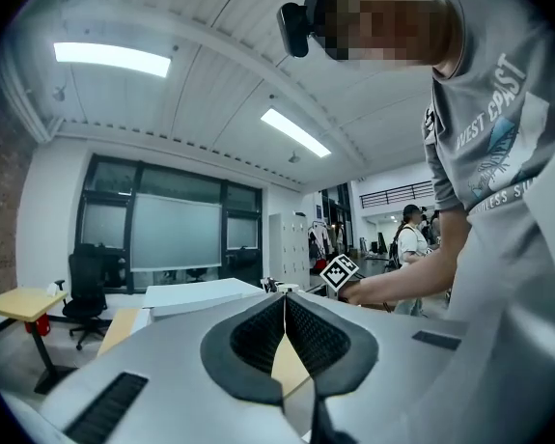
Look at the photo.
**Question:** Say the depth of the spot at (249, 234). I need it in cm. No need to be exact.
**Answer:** 340

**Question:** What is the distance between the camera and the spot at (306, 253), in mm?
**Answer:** 3414

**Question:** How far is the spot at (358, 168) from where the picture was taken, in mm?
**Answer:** 2985

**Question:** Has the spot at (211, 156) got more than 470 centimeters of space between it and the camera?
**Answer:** nope

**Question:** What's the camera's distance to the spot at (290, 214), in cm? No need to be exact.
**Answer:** 321

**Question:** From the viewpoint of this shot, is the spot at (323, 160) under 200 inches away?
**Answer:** yep

